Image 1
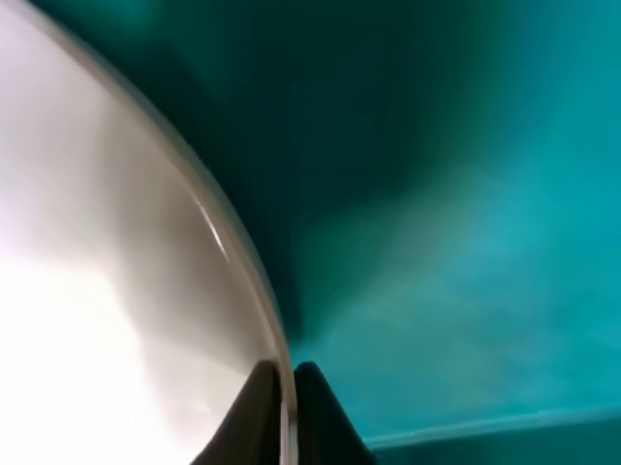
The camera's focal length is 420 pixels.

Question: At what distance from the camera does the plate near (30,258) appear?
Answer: 11.0 centimetres

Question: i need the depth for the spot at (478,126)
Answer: 7.8 centimetres

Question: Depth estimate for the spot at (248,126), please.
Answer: 8.1 centimetres

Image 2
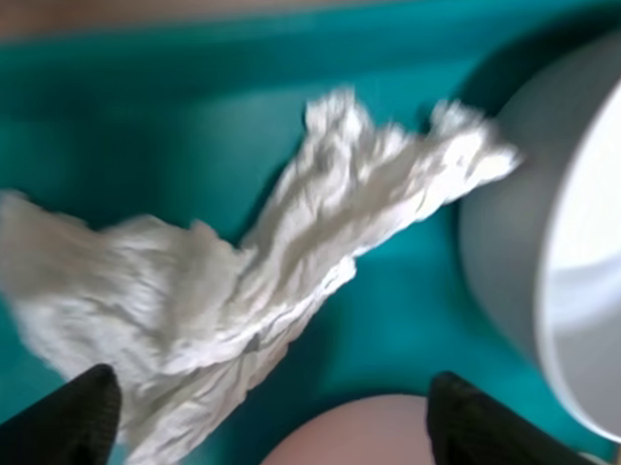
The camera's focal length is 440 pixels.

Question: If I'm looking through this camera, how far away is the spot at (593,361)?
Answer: 15.1 centimetres

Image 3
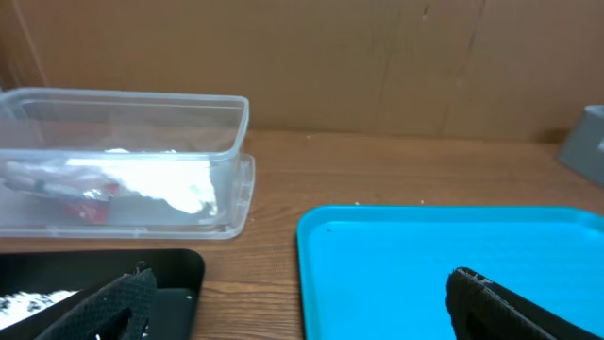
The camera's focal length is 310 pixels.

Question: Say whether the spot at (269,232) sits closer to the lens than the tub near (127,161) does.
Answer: No

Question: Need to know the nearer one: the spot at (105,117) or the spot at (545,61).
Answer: The spot at (105,117)

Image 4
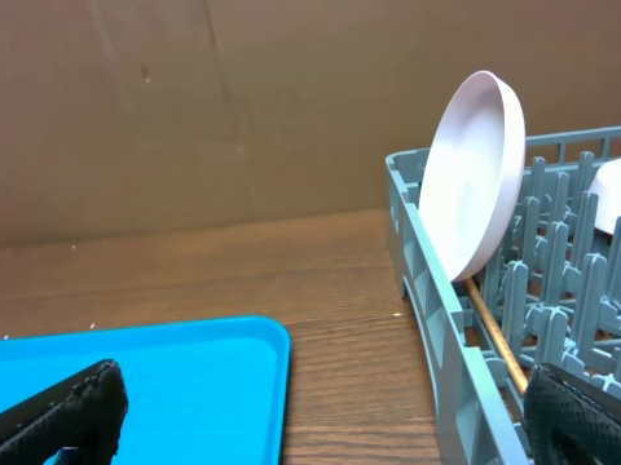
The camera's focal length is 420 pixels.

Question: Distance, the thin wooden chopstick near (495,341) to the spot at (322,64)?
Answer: 40.4 centimetres

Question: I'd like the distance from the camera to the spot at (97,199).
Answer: 65.6 centimetres

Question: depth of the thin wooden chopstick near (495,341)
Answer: 30.4 centimetres

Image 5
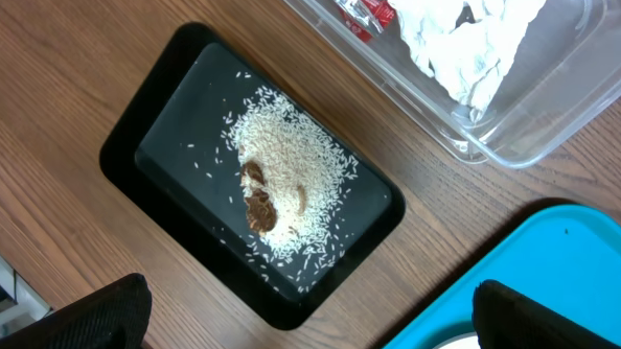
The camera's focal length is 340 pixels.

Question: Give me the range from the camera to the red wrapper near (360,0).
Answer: 27.1 centimetres

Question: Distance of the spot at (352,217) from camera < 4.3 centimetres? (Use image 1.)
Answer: No

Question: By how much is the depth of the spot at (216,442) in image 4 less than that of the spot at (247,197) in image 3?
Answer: 10.1 centimetres

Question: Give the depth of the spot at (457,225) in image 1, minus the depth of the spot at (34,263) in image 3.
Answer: -16.9 centimetres

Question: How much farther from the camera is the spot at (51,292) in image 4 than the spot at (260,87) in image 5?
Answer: 20.1 centimetres

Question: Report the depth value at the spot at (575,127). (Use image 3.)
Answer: 55.8 centimetres

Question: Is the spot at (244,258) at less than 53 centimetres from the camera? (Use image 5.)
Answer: Yes

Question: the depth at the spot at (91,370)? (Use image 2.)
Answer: 8.3 centimetres

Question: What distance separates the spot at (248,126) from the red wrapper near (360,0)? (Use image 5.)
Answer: 15.9 centimetres

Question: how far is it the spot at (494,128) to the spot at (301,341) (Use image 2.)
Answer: 8.7 centimetres

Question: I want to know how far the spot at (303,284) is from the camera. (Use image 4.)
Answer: 47.4 centimetres

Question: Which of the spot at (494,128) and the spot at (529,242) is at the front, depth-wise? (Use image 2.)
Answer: The spot at (529,242)

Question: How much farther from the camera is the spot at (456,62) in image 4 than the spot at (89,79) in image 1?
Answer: 44.7 centimetres

